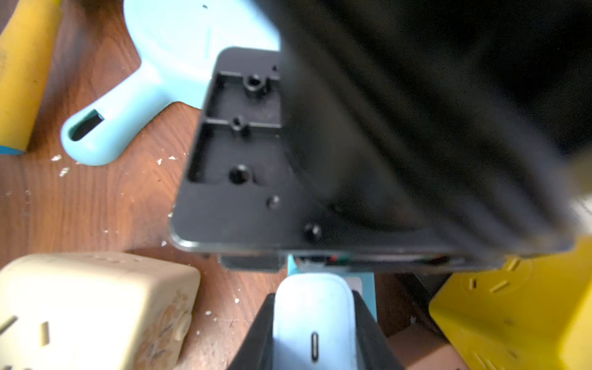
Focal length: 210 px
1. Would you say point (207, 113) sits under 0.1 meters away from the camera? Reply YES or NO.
YES.
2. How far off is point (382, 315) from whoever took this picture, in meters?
It's roughly 0.148 meters from the lens.
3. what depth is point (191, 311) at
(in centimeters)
It's 13.5 centimeters away.
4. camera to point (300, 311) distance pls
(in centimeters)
The camera is 7.0 centimeters from point (300, 311).
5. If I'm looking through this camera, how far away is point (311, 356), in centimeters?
About 6.7 centimeters.
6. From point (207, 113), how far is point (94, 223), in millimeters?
Just about 146 millimeters.
